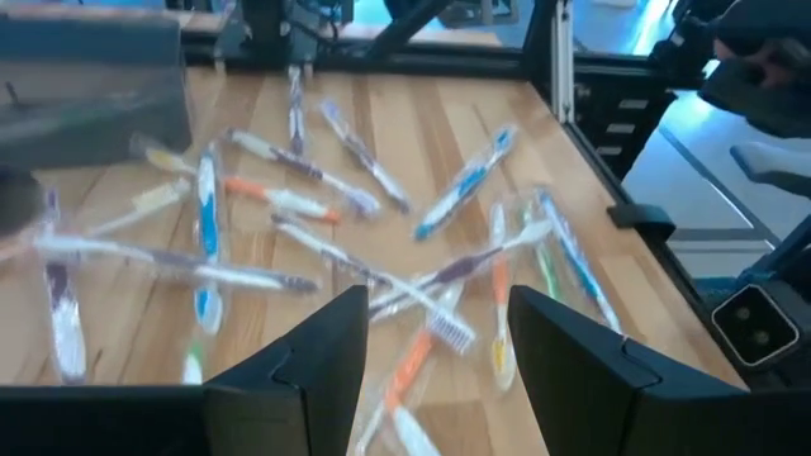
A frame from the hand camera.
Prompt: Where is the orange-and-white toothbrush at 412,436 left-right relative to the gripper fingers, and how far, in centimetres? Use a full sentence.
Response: The sideways correction needed to align the end effector with the orange-and-white toothbrush at 412,436 is 0.8 cm left.

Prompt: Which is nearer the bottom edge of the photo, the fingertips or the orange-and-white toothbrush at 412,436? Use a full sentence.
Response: The orange-and-white toothbrush at 412,436 is nearer the bottom of the photo than the fingertips.

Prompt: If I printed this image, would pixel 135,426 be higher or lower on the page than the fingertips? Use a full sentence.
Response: In the image, pixel 135,426 appears lower than the fingertips.

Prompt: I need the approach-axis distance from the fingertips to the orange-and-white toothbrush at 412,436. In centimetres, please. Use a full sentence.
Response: Only counting the approach direction, the orange-and-white toothbrush at 412,436 is forward of the fingertip plane by 7.4 cm.

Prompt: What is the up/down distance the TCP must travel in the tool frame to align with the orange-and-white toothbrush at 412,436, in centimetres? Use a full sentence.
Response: In end-effector coordinates, the vertical delta from the gripper's pointing axis to the orange-and-white toothbrush at 412,436 is 12.5 cm down.

